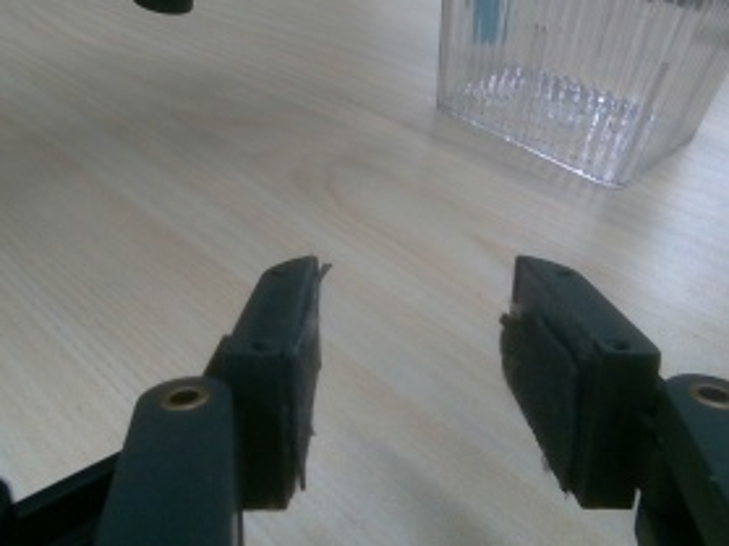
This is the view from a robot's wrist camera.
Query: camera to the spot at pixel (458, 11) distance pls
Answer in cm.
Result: 23.6 cm
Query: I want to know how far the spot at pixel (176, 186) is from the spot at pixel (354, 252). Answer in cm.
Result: 7.8 cm
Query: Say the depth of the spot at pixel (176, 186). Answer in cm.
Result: 21.8 cm
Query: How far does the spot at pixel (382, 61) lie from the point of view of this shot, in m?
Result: 0.311 m
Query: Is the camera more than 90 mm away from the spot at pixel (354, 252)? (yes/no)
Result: Yes
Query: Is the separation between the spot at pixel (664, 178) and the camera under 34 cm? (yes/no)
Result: Yes
